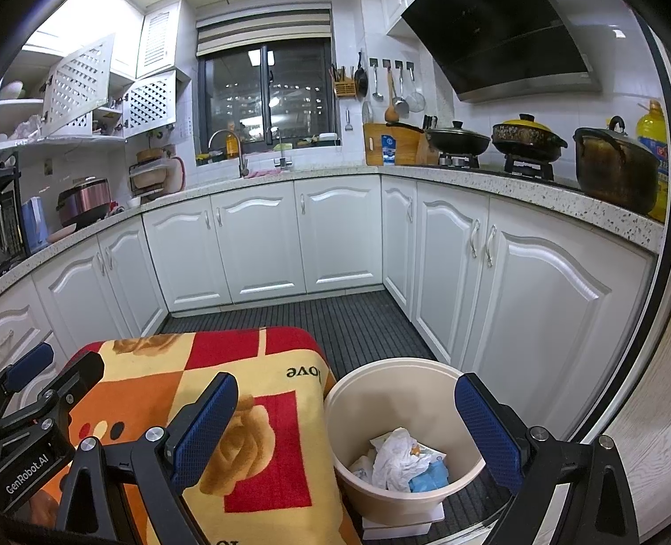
How much distance separates the camera from the spot at pixel (x=527, y=386)?
48.6cm.
How far is the spot at pixel (x=356, y=335) located from the spot at pixel (x=320, y=435)?
103.3cm.
Find which of the spot at pixel (x=240, y=326) and the spot at pixel (x=443, y=229) lies farther from the camera.
The spot at pixel (x=240, y=326).
I need to know: is the spot at pixel (x=192, y=440) over 4.1cm from the camera? (yes/no)
Yes.
Which is the more distant of the spot at pixel (x=120, y=235) and the spot at pixel (x=320, y=435)?
The spot at pixel (x=120, y=235).
Distance from camera to the spot at pixel (x=356, y=335): does it exceed 190cm? (yes/no)
No.
